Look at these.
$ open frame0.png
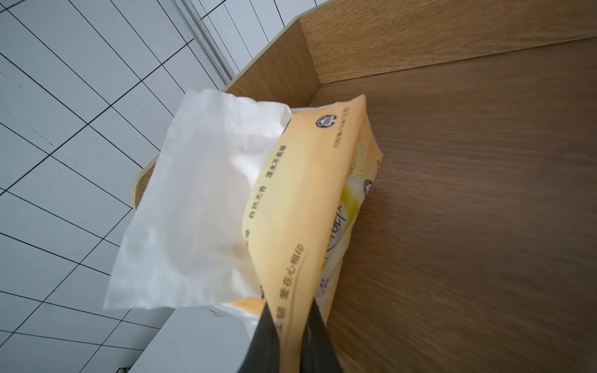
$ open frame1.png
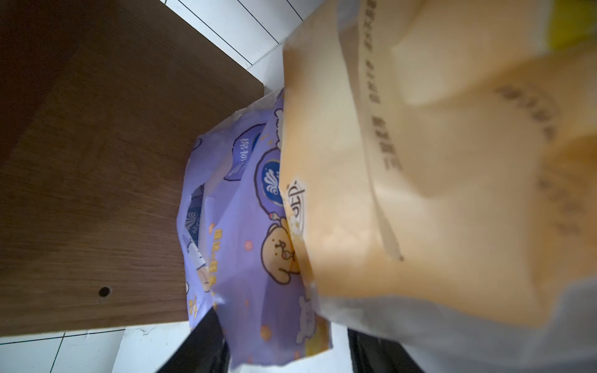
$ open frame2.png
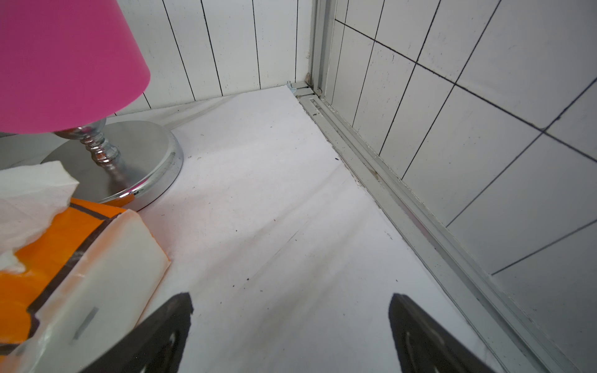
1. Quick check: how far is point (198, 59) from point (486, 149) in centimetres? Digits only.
42.5
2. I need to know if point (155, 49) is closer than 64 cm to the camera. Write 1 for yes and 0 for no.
1
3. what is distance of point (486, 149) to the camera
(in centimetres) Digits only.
21.6
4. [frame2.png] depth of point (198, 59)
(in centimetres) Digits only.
36.0
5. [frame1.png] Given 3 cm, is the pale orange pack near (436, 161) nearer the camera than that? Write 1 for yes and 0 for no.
0
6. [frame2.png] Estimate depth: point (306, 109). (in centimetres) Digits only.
37.4
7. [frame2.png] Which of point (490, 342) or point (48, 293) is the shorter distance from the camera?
point (48, 293)
